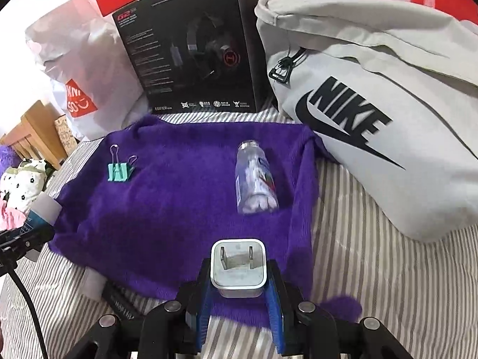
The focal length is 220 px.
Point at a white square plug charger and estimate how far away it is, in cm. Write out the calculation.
Location: (238, 268)
Opposite edges: (210, 268), (267, 268)
Size in pixels = 267 - 210 = 57 px
Physical size ≈ 2.8 cm
Depth = focal length · physical size / size in pixels = 220 · 2.8 / 57 = 10.8 cm
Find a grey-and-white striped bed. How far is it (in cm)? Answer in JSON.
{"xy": [394, 305], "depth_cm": 14.4}
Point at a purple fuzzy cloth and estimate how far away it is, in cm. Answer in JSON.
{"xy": [178, 196], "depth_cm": 24.5}
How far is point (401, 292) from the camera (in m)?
0.15
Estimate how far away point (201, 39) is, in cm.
23.0
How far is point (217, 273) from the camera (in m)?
0.10
